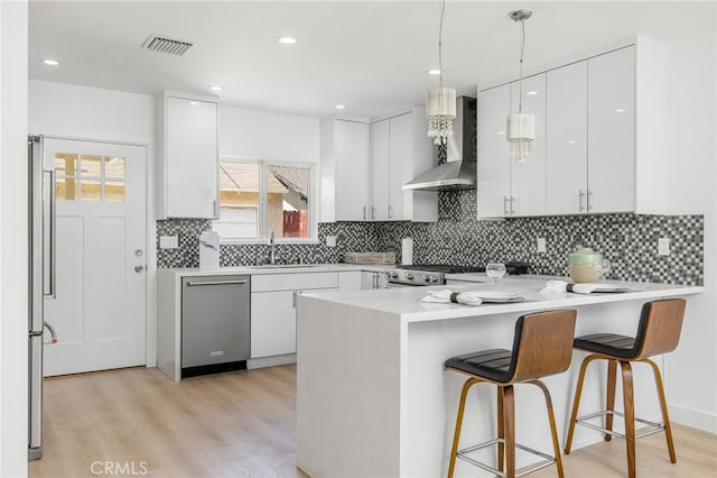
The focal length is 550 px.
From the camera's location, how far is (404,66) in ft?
13.4

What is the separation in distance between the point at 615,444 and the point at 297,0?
3042 mm

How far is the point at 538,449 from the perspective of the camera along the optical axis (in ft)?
9.51

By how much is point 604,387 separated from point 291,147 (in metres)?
3.80

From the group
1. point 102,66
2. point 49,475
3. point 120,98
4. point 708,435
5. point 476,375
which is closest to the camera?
point 476,375

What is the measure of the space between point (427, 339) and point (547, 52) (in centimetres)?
234

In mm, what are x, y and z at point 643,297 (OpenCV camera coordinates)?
(1582, 326, 3074)

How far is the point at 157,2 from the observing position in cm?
300

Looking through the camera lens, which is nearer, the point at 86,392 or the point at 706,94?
the point at 706,94

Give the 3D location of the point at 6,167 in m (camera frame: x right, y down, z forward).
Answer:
(-0.86, -0.17, 1.36)

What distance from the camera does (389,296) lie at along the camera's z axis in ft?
8.81

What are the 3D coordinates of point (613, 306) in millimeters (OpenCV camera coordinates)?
(1519, 404, 3303)

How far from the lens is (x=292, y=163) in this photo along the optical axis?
5855mm

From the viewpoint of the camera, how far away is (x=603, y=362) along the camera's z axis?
325 centimetres

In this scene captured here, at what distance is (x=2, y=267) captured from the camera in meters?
1.37

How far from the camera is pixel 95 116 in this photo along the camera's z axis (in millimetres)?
4750

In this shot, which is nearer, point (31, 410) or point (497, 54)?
point (31, 410)

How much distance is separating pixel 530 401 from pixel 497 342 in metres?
0.38

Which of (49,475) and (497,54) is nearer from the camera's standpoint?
(49,475)

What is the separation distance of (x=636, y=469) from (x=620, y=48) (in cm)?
249

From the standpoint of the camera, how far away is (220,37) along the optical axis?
11.5 ft

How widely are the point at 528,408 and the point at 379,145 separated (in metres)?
3.56

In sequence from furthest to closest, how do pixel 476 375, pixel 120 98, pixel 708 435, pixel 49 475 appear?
1. pixel 120 98
2. pixel 708 435
3. pixel 49 475
4. pixel 476 375
